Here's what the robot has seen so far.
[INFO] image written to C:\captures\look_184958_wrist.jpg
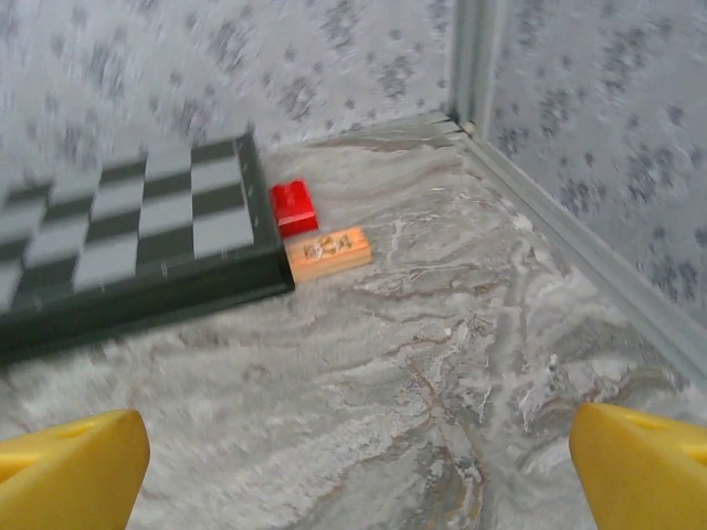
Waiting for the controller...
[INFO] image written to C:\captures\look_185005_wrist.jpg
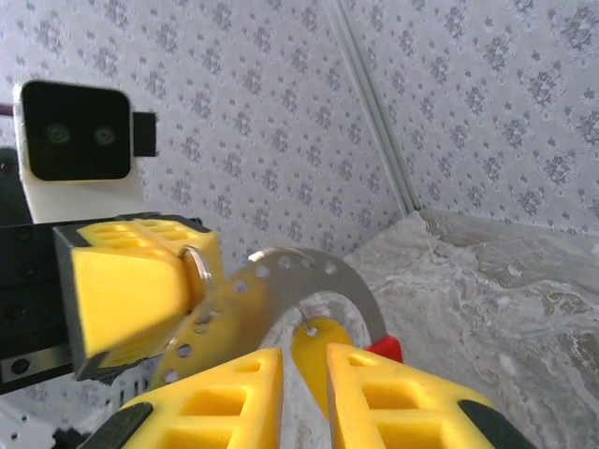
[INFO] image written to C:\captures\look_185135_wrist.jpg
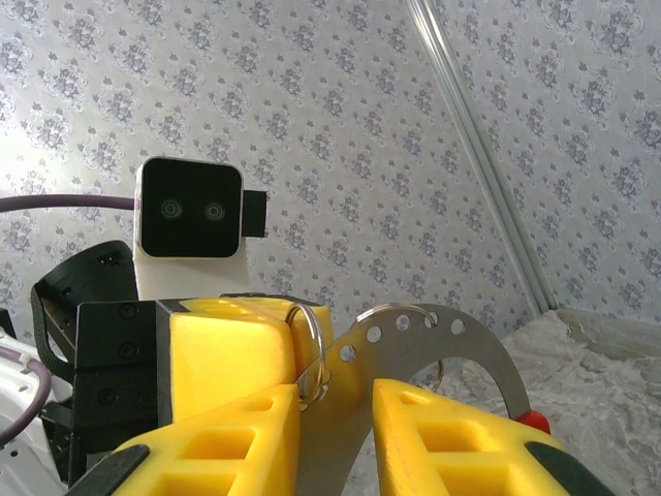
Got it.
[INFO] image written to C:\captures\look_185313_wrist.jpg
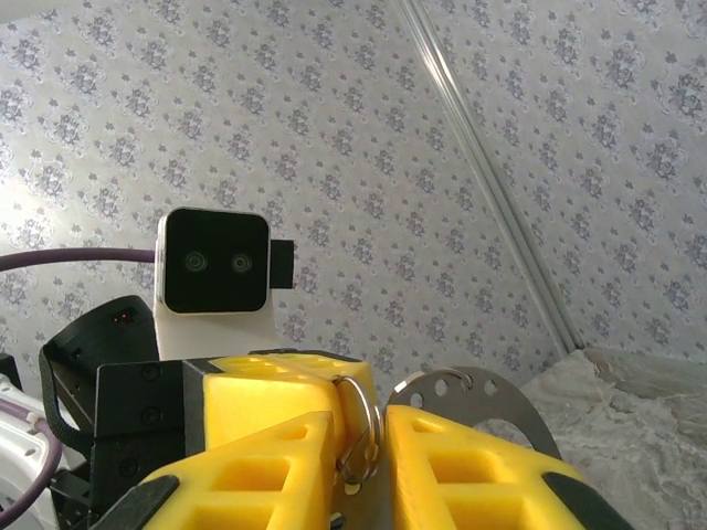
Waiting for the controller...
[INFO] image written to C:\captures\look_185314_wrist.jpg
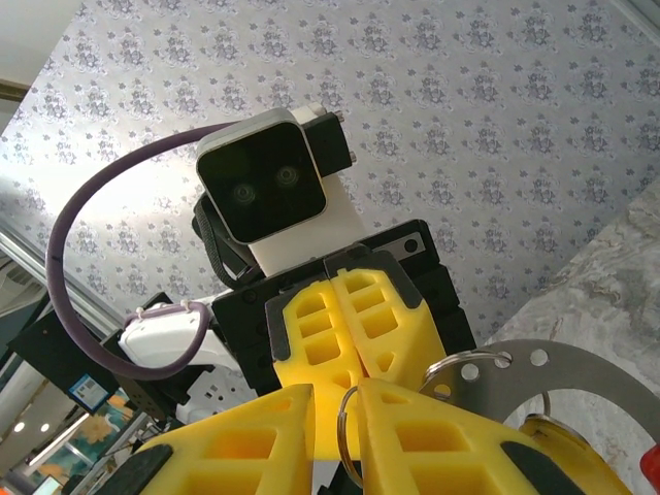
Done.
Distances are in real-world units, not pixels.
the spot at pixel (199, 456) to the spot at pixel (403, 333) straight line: 0.07 metres
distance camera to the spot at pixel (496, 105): 0.68 metres
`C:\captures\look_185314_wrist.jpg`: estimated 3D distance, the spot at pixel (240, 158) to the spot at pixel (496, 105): 0.65 metres
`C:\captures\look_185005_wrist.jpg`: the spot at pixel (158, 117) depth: 0.68 metres
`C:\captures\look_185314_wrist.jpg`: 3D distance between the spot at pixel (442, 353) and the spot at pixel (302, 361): 0.04 metres
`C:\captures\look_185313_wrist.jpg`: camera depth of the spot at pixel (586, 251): 0.74 metres
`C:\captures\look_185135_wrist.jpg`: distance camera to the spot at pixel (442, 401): 0.08 metres
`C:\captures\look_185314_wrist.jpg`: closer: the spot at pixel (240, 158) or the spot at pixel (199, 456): the spot at pixel (199, 456)
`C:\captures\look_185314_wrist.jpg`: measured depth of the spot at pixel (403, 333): 0.12 metres
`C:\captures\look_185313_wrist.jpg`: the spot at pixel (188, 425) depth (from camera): 0.13 metres
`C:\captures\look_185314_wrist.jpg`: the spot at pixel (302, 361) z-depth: 0.12 metres
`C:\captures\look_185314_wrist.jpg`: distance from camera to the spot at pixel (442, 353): 0.12 metres
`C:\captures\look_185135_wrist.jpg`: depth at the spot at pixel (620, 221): 0.62 metres
